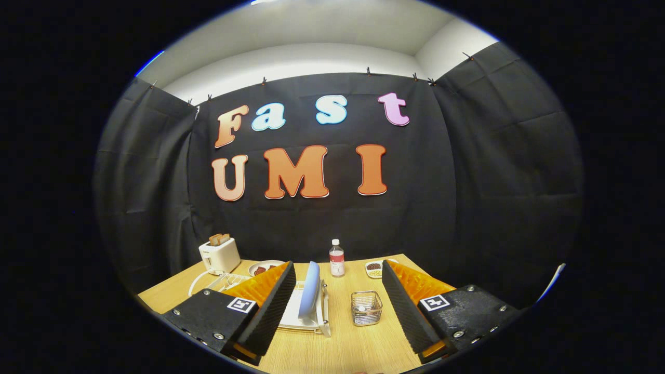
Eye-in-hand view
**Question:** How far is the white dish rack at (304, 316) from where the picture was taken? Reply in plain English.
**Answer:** 25.1 cm or so.

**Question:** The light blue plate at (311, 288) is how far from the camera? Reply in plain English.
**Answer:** It's roughly 29.0 cm from the lens.

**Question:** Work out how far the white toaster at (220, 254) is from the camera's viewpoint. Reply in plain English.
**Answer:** The white toaster at (220, 254) sits about 54.4 cm away.

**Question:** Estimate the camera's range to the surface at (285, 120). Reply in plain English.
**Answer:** Close to 82.9 cm.

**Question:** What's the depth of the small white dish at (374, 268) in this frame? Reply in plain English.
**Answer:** 62.1 cm.

